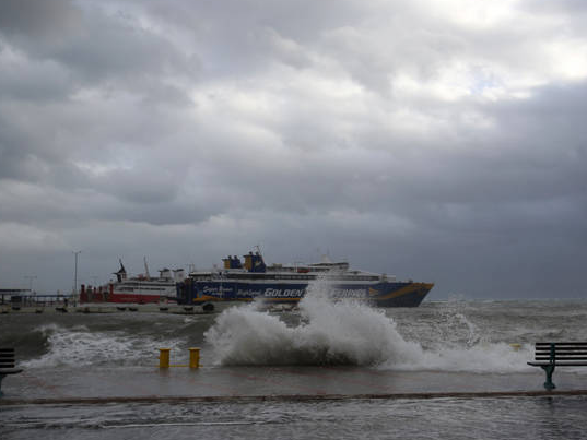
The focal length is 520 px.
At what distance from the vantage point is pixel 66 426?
24.6 feet

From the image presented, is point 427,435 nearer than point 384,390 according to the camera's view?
Yes

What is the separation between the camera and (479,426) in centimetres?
736

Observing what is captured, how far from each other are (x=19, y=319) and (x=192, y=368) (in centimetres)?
4442

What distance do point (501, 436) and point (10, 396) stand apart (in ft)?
27.6

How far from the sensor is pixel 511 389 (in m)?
10.2

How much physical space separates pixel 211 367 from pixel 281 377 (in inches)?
105

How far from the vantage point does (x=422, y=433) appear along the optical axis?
273 inches

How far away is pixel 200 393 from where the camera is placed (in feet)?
32.2

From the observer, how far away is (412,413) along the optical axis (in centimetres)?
823

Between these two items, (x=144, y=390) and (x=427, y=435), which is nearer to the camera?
(x=427, y=435)

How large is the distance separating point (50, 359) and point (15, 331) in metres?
20.4

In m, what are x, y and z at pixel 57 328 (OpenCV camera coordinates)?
(-11.94, 5.50, 26.51)

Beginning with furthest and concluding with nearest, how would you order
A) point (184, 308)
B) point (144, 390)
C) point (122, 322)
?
point (184, 308) > point (122, 322) > point (144, 390)

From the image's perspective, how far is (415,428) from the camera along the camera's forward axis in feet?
23.7

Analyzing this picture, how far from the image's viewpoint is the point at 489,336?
2900cm

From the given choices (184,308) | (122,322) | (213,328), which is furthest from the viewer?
(184,308)

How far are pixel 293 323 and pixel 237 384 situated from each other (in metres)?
32.3

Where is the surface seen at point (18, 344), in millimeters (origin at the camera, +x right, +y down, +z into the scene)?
(-11667, 5297, 22209)

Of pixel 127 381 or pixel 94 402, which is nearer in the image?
pixel 94 402

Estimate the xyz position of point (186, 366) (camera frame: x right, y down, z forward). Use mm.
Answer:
(-2864, 3931, 13973)

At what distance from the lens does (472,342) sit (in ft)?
79.8

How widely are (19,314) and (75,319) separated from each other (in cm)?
1875
